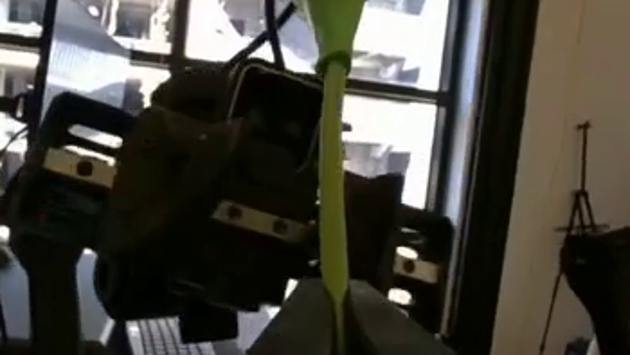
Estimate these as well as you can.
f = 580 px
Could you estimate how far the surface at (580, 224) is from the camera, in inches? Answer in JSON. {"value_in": 141.6}
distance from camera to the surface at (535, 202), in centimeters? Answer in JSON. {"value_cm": 358.6}
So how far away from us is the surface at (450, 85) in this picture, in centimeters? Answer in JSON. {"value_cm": 382.3}
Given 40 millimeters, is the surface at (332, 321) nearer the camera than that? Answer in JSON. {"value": false}
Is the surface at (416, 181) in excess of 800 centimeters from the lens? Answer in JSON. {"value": false}
